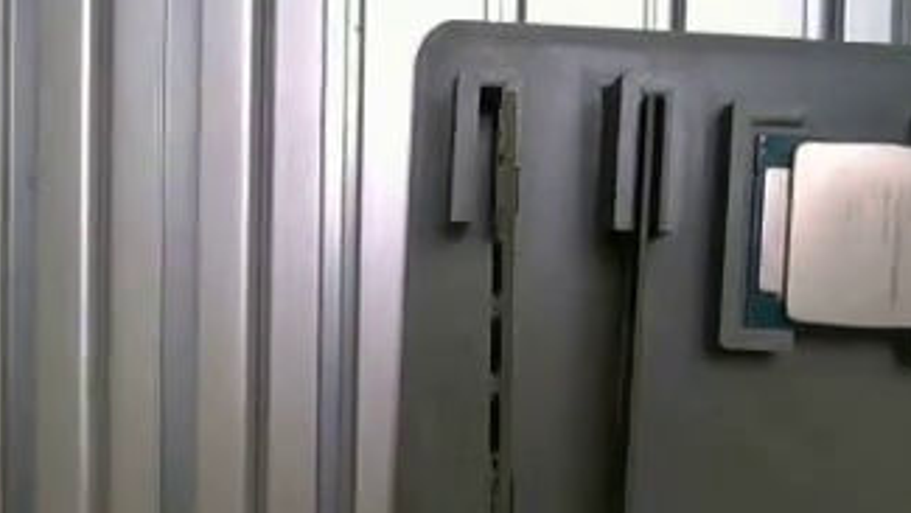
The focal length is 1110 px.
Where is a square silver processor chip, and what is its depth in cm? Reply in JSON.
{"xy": [867, 262], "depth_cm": 25.7}
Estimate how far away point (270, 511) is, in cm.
27.3
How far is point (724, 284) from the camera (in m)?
0.261
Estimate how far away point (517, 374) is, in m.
0.270
